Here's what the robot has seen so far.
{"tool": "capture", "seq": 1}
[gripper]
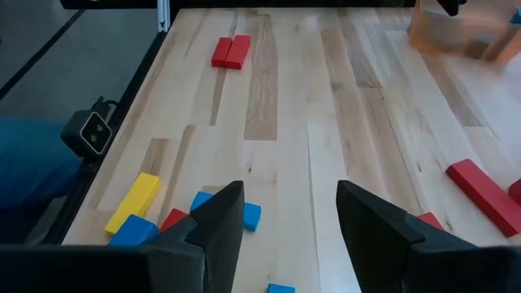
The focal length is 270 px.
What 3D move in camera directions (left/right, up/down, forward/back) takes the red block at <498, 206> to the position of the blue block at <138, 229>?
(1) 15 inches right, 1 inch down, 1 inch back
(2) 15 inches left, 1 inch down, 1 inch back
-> (2) 15 inches left, 1 inch down, 1 inch back
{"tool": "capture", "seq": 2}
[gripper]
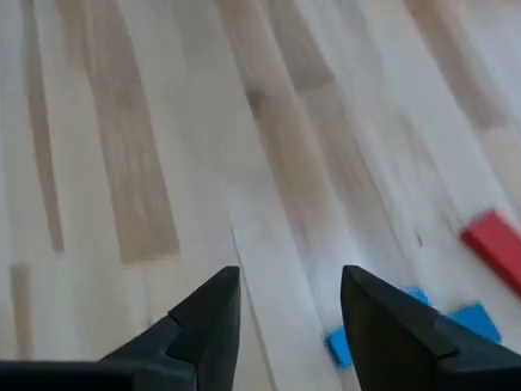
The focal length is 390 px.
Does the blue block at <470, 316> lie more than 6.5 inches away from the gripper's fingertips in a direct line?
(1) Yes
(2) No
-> (1) Yes
